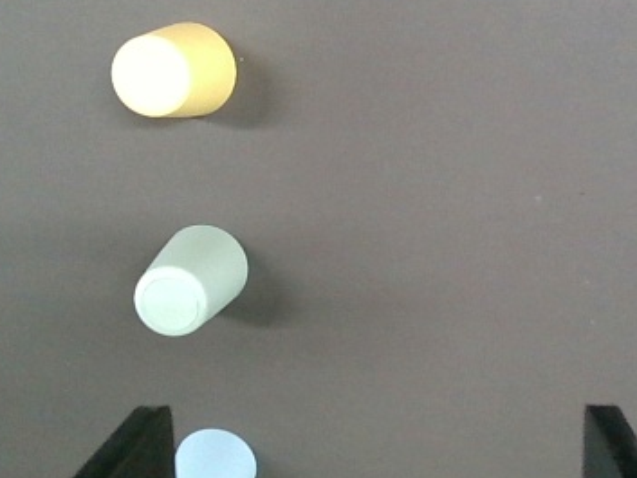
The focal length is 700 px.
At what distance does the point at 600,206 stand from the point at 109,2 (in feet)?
1.43

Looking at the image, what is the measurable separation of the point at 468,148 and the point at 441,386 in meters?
0.22

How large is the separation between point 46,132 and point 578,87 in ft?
1.46

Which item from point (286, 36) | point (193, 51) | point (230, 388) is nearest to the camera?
point (193, 51)

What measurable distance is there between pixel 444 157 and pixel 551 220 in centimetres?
10.5

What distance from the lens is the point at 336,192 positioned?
591 millimetres

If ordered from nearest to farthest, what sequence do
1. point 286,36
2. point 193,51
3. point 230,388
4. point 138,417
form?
point 138,417
point 193,51
point 286,36
point 230,388

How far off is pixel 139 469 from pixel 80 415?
58.9 centimetres

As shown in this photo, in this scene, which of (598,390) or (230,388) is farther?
(230,388)

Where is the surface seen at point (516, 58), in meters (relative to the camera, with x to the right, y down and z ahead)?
(0.159, -0.144, 0.536)

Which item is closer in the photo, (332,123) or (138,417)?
(138,417)

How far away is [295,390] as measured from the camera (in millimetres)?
652

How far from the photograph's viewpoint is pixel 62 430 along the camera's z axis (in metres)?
0.70

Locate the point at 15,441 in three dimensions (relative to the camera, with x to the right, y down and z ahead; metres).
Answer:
(-0.279, 0.187, 0.707)

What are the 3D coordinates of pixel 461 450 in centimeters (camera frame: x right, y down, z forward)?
(13.2, 19.4, 64.6)

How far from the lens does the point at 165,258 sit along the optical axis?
1.851 feet

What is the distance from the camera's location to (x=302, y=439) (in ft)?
2.18

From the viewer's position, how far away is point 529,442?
24.97 inches

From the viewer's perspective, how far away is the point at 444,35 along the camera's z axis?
539 millimetres

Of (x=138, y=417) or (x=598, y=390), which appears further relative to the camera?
(x=598, y=390)

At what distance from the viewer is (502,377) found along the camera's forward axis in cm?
61.9

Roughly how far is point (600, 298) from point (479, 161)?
6.37 inches

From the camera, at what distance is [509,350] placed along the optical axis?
2.004 feet
